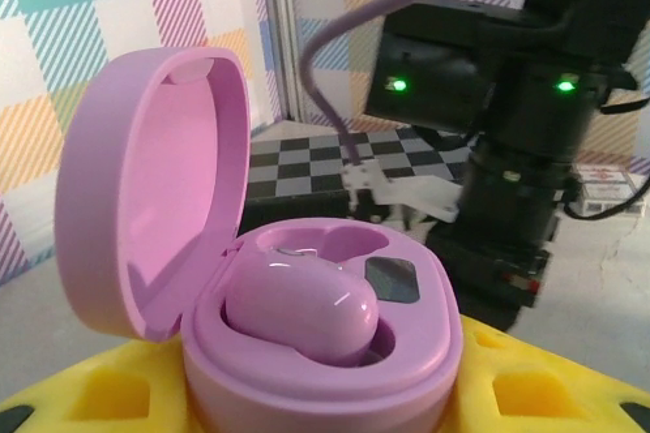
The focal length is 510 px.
right or left: where does the pink charging case near 154,159 have to go to get to the seated earbud near 294,299? Right
Measured from the seated earbud near 294,299, is the pink charging case near 154,159 up or down in the camera frame? Up
Is the seated earbud near 294,299 too wide to grasp if the fingers open to 3 centimetres? True or false? False
